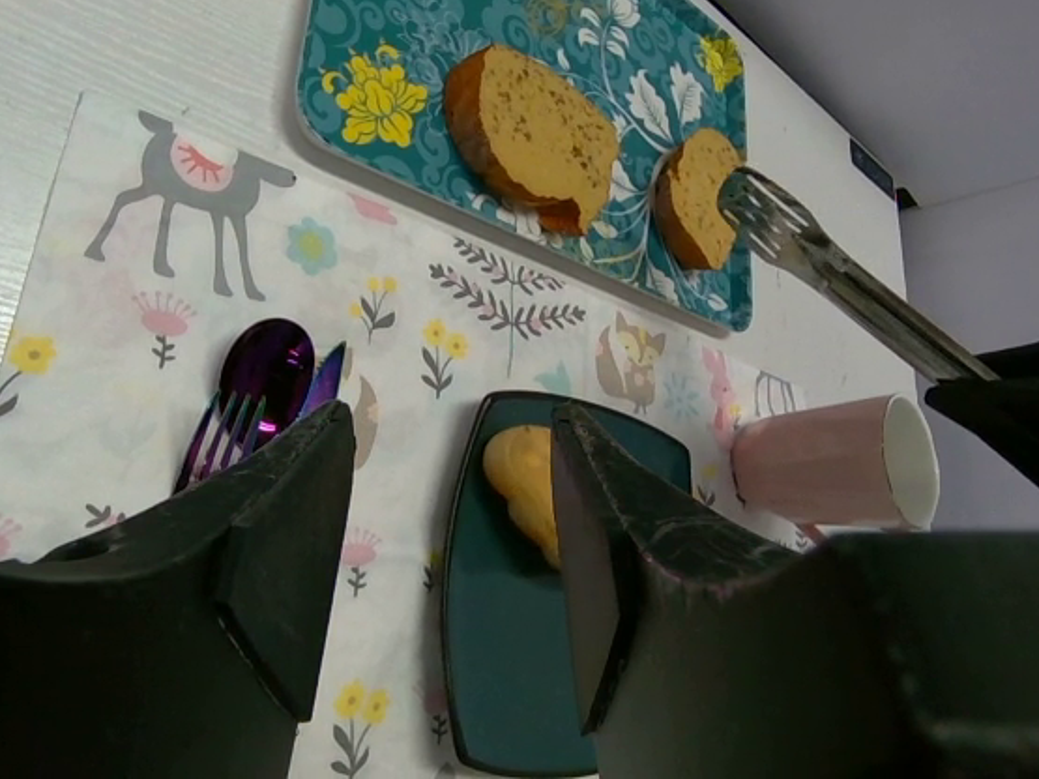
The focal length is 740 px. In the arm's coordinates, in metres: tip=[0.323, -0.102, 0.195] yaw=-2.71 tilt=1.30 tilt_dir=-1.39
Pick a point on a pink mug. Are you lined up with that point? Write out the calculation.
Pink mug: pixel (841, 465)
Going straight down, the gripper lands at: (154, 490)
Gap right in the image ≈ 0.374 m
Gap up in the image ≈ 0.035 m
Image right, in the arm's axes = (cos(yaw), sin(yaw)) = (cos(-2.71), sin(-2.71)) = (-0.908, -0.418)
Image up, in the arm's axes = (-sin(yaw), cos(yaw)) = (0.418, -0.908)
Move = gap right × image right + gap up × image up = 0.374 × (-0.908, -0.418) + 0.035 × (0.418, -0.908) = (-0.325, -0.188) m
Target = tip + move = (0.323, -0.102) + (-0.325, -0.188) = (-0.002, -0.290) m
Distance to move = √((-0.325)² + (-0.188)²) = 0.375 m
Lined up (within 0.02 m)? 0.375 ≥ 0.02, so no
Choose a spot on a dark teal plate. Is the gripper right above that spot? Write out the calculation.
Dark teal plate: pixel (510, 671)
Going straight down, the gripper lands at: (154, 490)
Gap right in the image ≈ 0.165 m
Gap up in the image ≈ -0.073 m
Image right, in the arm's axes = (cos(yaw), sin(yaw)) = (cos(-2.71), sin(-2.71)) = (-0.908, -0.418)
Image up, in the arm's axes = (-sin(yaw), cos(yaw)) = (0.418, -0.908)
Move = gap right × image right + gap up × image up = 0.165 × (-0.908, -0.418) + (-0.073) × (0.418, -0.908) = (-0.180, -0.003) m
Target = tip + move = (0.323, -0.102) + (-0.180, -0.003) = (0.143, -0.105) m
Distance to move = √((-0.180)² + (-0.003)²) = 0.180 m
Lined up (within 0.02 m)? 0.180 ≥ 0.02, so no
